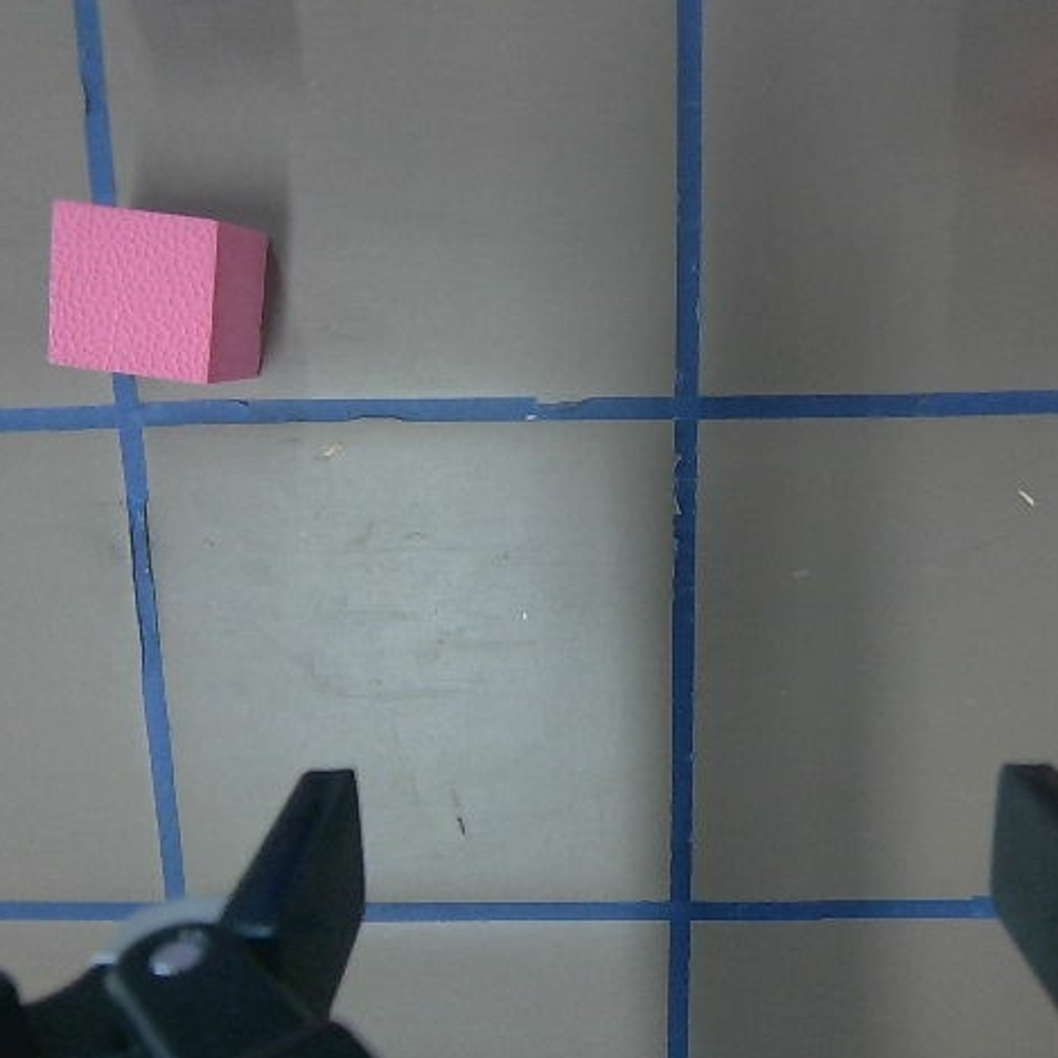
Grasp planning: width of the pinkish-red block at [154, 289]? Report lengths in inches. Roughly is fine.
Answer: 3
